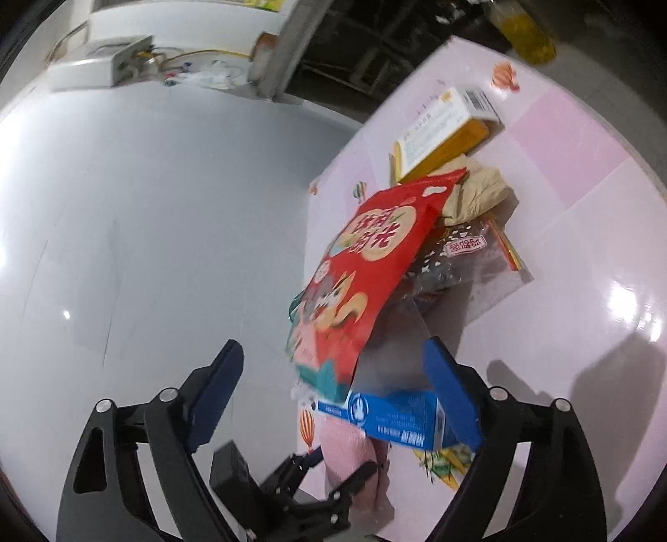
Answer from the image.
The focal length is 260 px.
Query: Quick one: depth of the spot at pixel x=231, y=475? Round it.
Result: 16cm.
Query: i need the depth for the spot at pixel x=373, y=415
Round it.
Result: 20cm.
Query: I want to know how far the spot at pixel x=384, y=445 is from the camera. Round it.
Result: 22cm.
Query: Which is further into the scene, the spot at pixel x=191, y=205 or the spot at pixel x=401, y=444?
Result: The spot at pixel x=191, y=205.
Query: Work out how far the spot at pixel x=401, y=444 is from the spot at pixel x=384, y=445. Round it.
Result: 7cm.
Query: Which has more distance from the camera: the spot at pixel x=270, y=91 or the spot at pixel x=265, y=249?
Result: The spot at pixel x=270, y=91.
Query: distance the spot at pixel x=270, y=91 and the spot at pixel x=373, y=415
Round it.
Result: 116cm.
